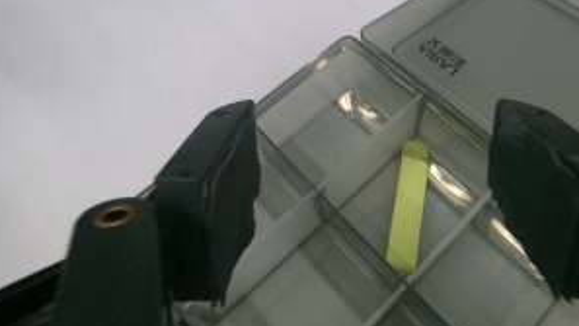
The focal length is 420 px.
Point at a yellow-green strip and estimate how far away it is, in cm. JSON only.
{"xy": [410, 207], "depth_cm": 19.7}
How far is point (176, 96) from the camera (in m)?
0.247
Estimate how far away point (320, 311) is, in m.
0.182
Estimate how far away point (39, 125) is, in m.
0.243
